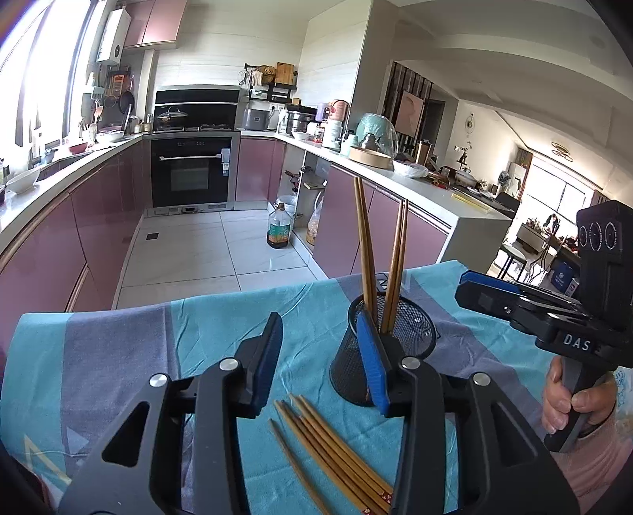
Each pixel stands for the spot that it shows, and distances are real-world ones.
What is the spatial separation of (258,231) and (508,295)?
2062 millimetres

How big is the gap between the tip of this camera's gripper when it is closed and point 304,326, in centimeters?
19.8

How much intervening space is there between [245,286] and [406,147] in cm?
341.7

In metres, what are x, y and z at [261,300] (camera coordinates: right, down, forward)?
(-0.083, 0.064, 0.336)

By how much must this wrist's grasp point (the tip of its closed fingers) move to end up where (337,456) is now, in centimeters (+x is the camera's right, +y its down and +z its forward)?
(1.8, 15.7, 4.3)

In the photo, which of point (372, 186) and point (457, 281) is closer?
point (457, 281)

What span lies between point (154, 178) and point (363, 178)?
1864 mm

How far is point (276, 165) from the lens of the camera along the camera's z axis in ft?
7.221

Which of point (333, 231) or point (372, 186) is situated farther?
point (333, 231)

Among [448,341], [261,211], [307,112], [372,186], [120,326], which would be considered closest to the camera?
[120,326]

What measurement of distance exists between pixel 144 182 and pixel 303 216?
5.002 ft

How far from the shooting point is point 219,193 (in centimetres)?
218.0

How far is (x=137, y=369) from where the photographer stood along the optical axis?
19.3 cm

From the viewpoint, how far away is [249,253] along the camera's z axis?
1.769 meters

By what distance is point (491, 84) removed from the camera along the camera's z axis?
7.268 ft

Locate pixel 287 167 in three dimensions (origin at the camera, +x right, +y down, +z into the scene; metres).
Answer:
(-0.269, -0.755, 1.973)

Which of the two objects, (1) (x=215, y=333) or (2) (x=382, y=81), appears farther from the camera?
(2) (x=382, y=81)

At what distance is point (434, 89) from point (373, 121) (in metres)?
3.070

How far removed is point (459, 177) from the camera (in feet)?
6.789

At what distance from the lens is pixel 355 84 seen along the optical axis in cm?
147.5

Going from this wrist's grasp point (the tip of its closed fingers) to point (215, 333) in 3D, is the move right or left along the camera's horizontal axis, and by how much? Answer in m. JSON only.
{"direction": "left", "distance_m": 0.129}

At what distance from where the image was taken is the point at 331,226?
1424 millimetres

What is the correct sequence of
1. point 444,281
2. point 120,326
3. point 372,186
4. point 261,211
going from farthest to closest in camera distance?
point 261,211 → point 372,186 → point 444,281 → point 120,326

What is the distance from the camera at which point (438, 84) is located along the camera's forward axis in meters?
3.094

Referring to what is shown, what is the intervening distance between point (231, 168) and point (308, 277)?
1.301 meters

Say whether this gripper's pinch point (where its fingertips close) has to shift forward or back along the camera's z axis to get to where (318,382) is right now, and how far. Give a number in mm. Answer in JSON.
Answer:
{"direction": "forward", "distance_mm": 120}

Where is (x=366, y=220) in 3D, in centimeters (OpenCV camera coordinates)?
(4.6, -3.4, 23.3)
